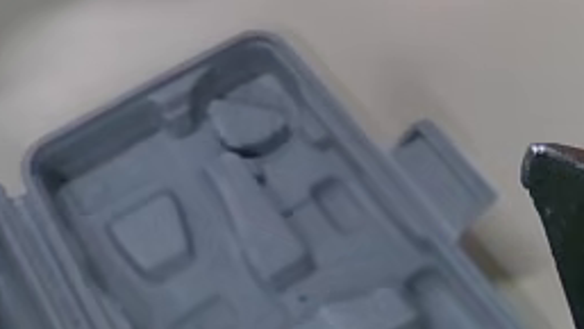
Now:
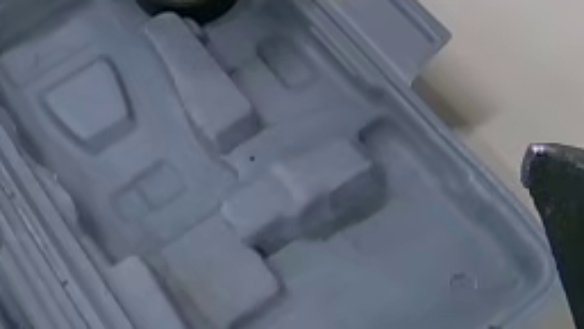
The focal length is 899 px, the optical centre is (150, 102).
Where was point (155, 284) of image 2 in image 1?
out of view
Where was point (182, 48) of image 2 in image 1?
[241, 187]
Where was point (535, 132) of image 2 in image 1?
hidden
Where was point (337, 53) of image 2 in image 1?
[387, 202]
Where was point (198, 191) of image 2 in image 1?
[251, 328]
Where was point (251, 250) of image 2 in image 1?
out of view
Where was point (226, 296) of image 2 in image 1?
out of view
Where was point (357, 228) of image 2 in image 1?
out of view
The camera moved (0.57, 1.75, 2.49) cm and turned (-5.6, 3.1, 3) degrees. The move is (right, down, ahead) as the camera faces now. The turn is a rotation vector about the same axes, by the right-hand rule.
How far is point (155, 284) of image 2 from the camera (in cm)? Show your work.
In image 1: out of view, so can't triangulate
Depth ≈ 27.5 cm
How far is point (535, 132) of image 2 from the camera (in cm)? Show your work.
In image 1: hidden, so can't triangulate
Depth ≈ 30.0 cm
